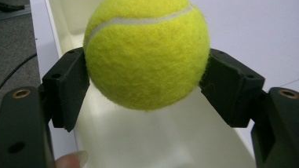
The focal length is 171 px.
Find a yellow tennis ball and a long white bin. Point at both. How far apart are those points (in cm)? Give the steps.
Yellow tennis ball: at (147, 46), depth ~ 5.9 cm
Long white bin: at (170, 136), depth ~ 18.5 cm
Gap across the image ~ 8.5 cm
Depth gap = 18.5 - 5.9 = 12.6 cm
Straight-line distance = sqrt(gap across the image**2 + depth gap**2) = sqrt(8.5**2 + 12.6**2) = 15.2 cm
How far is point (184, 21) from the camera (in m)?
0.062
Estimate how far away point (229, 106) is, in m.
0.076
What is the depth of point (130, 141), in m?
0.185
